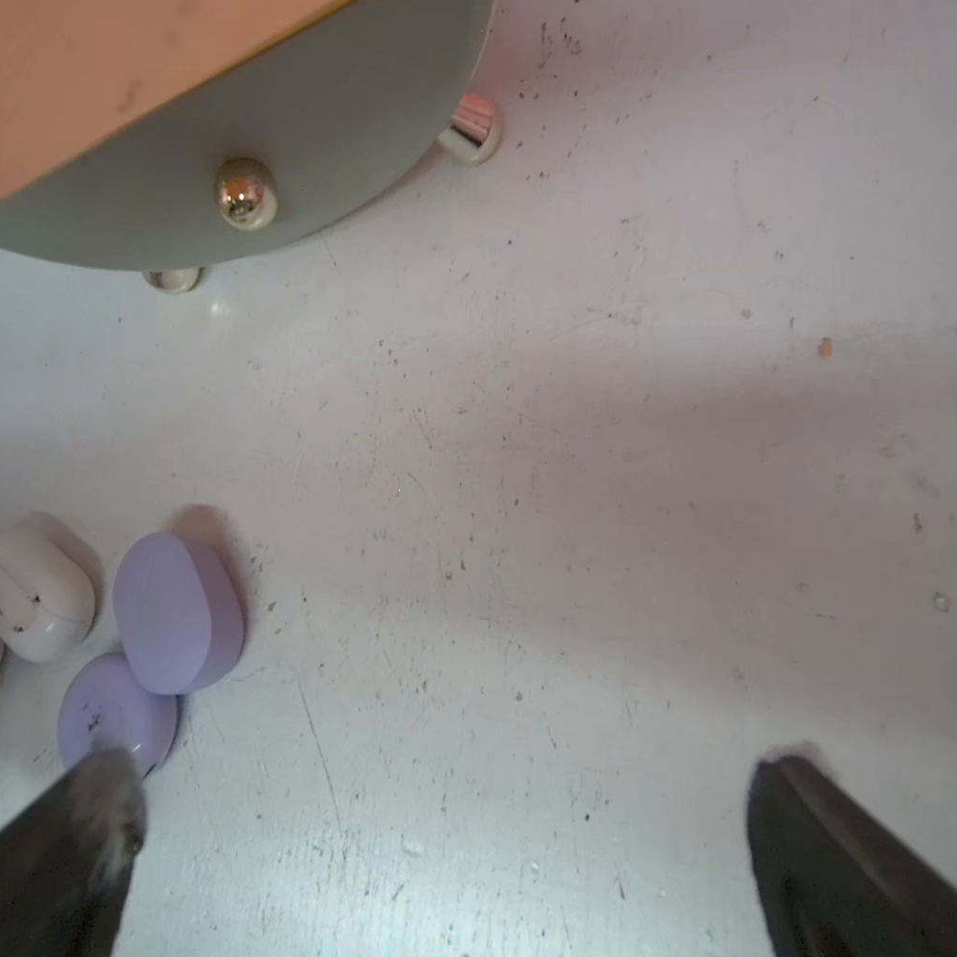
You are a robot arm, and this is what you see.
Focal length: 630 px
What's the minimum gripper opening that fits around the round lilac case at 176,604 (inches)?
1.8 in
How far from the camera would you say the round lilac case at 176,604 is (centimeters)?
24.1 cm
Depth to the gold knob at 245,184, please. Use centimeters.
23.1 cm
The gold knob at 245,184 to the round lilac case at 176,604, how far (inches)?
5.8 in
